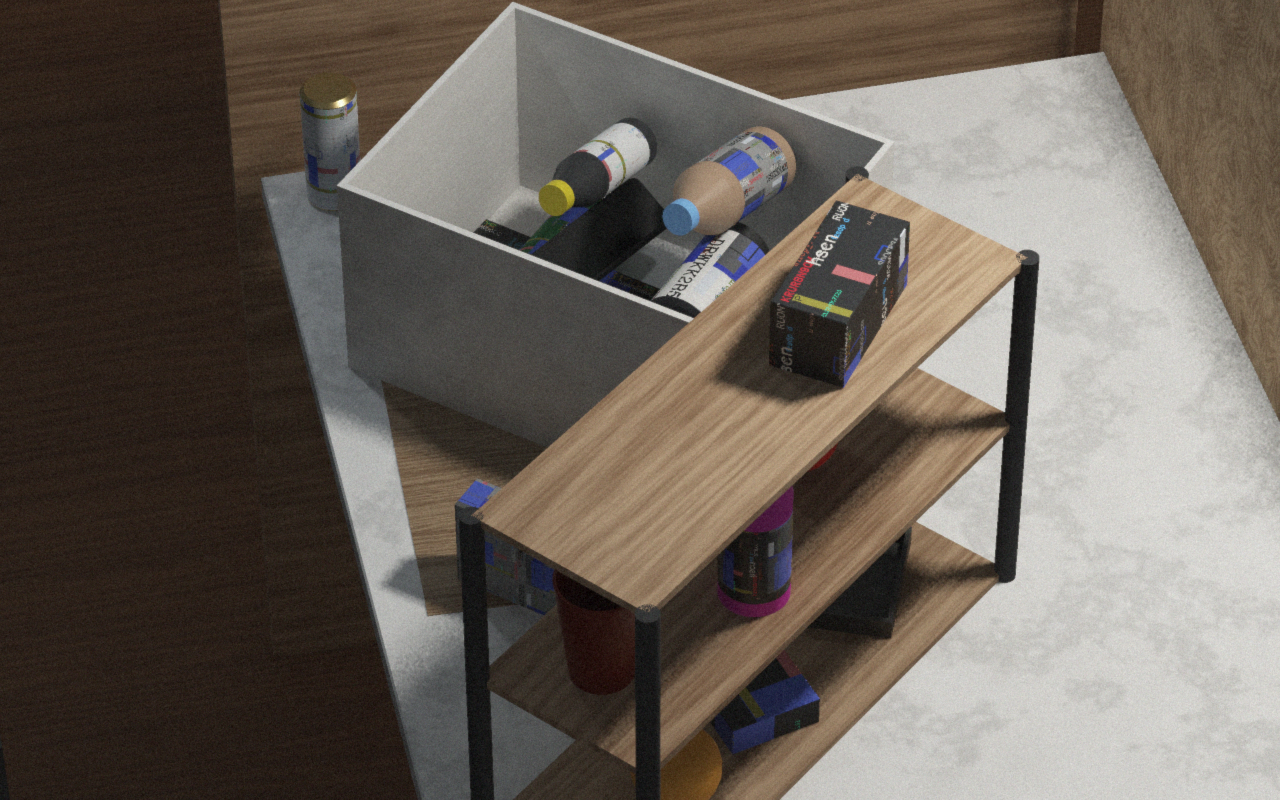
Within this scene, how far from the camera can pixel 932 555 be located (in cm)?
407.7

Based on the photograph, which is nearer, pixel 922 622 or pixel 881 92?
pixel 922 622

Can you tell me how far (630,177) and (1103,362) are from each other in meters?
0.467

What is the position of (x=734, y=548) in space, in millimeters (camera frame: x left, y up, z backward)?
(-76, -119, -3723)

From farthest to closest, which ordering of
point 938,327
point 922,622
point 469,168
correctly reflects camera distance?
point 469,168 → point 922,622 → point 938,327

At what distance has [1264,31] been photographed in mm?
4073

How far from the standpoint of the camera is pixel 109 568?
5230 millimetres

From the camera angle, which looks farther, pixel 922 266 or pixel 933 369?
pixel 933 369

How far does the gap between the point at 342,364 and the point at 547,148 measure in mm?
303

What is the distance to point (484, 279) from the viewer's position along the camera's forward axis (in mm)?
4088

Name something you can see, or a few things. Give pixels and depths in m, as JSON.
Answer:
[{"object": "box", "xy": [768, 707], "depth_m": 3.906}, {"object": "bottle", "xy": [599, 167], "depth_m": 4.196}]

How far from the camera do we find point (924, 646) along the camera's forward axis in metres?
3.997

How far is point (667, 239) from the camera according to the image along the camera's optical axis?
4.383 metres

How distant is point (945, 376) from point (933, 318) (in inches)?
19.64

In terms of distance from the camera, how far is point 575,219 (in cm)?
430.9

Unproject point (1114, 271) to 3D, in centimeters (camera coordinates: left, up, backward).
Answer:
(-44.5, 12.1, -435.9)

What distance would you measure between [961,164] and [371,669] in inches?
40.46

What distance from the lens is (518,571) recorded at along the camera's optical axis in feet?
13.170
